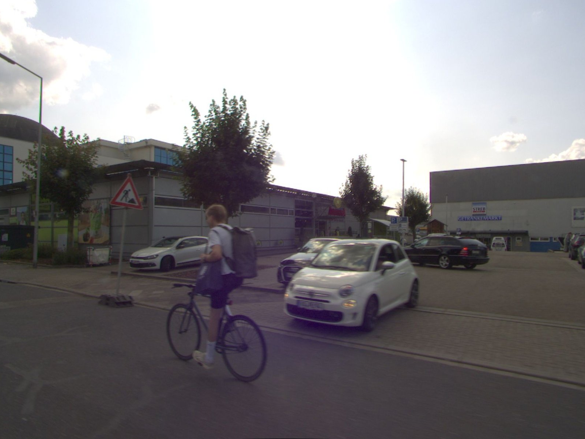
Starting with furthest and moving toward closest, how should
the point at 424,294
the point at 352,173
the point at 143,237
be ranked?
the point at 352,173, the point at 143,237, the point at 424,294

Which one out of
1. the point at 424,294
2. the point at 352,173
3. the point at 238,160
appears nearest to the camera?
the point at 424,294

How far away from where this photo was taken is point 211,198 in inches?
554

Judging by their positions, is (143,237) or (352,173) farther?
(352,173)

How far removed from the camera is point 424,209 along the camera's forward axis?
39637 mm

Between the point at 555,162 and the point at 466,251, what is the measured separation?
163 feet

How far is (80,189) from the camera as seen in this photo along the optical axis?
1732cm

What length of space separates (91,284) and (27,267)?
7048 millimetres

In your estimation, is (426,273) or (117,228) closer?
(426,273)

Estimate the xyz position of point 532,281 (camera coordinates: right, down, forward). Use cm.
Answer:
(772, 190, 1169)

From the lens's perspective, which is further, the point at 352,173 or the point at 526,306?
the point at 352,173

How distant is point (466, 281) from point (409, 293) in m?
5.00

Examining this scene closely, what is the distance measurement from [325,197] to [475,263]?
22.6m

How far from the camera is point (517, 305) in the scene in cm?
805

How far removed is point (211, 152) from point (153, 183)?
7.35m

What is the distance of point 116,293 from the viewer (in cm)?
978

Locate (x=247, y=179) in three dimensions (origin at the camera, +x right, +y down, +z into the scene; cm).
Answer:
(-166, -142, 1322)

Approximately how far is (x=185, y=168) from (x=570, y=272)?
16.5 metres

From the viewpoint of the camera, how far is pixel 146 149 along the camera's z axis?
5739 centimetres

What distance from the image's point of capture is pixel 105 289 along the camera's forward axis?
10237 mm

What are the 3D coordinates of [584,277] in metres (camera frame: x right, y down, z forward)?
(10.82, 2.06, 13.52)

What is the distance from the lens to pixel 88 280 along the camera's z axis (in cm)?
1202

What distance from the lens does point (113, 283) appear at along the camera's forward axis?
11.4 metres
